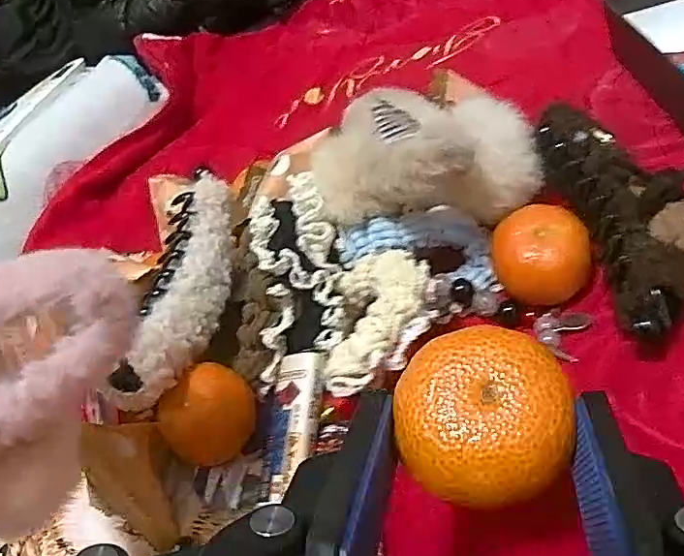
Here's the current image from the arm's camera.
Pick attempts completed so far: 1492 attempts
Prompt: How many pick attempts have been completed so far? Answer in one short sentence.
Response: So far, 1492 attempts have been completed.

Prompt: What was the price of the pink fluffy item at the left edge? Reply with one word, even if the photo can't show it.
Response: Unknown

Prompt: I need to know which of the large mandarin at x=487, y=418 and point x=44, y=209 is farther from the camera.
Response: point x=44, y=209

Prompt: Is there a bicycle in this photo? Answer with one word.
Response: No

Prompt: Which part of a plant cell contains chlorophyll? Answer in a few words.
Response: The chloroplasts

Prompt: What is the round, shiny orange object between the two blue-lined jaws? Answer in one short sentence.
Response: It is a mandarin orange.

Prompt: From point x=621, y=447, how far is the large mandarin at x=487, y=418 in millimeters? A rough figure will do. Write numbers in words.
Response: twenty-five millimetres

